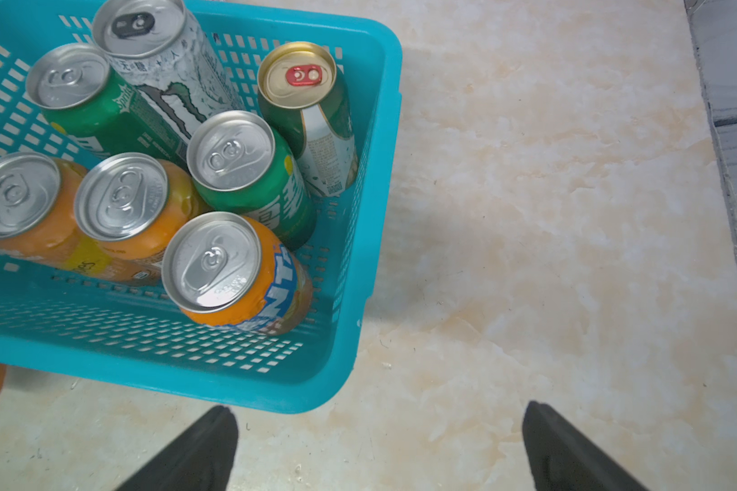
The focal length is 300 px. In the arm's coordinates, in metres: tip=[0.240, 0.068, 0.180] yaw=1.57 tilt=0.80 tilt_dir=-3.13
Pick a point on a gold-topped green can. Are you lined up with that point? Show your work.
Gold-topped green can: pixel (305, 103)
Spot straight below the gripper: (385, 372)
Offset right in the image ~ -0.052 m
Offset up in the image ~ 0.157 m
Image right, in the arm's axes = (cos(yaw), sin(yaw)) = (cos(1.57), sin(1.57)) = (0.001, 1.000)
Image up, in the arm's axes = (-sin(yaw), cos(yaw)) = (-1.000, 0.001)
Move = offset right * image right + offset up * image up = -0.052 * (0.001, 1.000) + 0.157 * (-1.000, 0.001) = (-0.157, -0.052) m
Goal = tip + move = (0.240, 0.068) + (-0.157, -0.052) = (0.083, 0.016) m
Length of the move = sqrt((-0.157)**2 + (-0.052)**2) = 0.165 m
Lined up (within 0.02 m)? 0.165 >= 0.02, so no
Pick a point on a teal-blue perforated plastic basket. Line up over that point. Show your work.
Teal-blue perforated plastic basket: pixel (282, 383)
Spot straight below the gripper: (385, 372)
Offset right in the image ~ -0.053 m
Offset up in the image ~ 0.001 m
Image right, in the arm's axes = (cos(yaw), sin(yaw)) = (cos(1.57), sin(1.57)) = (0.001, 1.000)
Image up, in the arm's axes = (-sin(yaw), cos(yaw)) = (-1.000, 0.001)
Move = offset right * image right + offset up * image up = -0.053 * (0.001, 1.000) + 0.001 * (-1.000, 0.001) = (-0.001, -0.053) m
Goal = tip + move = (0.240, 0.068) + (-0.001, -0.053) = (0.239, 0.015) m
Length of the move = sqrt((-0.001)**2 + (-0.053)**2) = 0.053 m
Lined up already (within 0.02 m)? 0.053 >= 0.02, so no
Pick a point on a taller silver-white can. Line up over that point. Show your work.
Taller silver-white can: pixel (164, 65)
Spot straight below the gripper: (385, 372)
Offset right in the image ~ -0.127 m
Offset up in the image ~ 0.159 m
Image right, in the arm's axes = (cos(yaw), sin(yaw)) = (cos(1.57), sin(1.57)) = (0.001, 1.000)
Image up, in the arm's axes = (-sin(yaw), cos(yaw)) = (-1.000, 0.001)
Move = offset right * image right + offset up * image up = -0.127 * (0.001, 1.000) + 0.159 * (-1.000, 0.001) = (-0.159, -0.127) m
Goal = tip + move = (0.240, 0.068) + (-0.159, -0.127) = (0.081, -0.059) m
Length of the move = sqrt((-0.159)**2 + (-0.127)**2) = 0.203 m
Lined up already (within 0.02 m)? 0.203 >= 0.02, so no
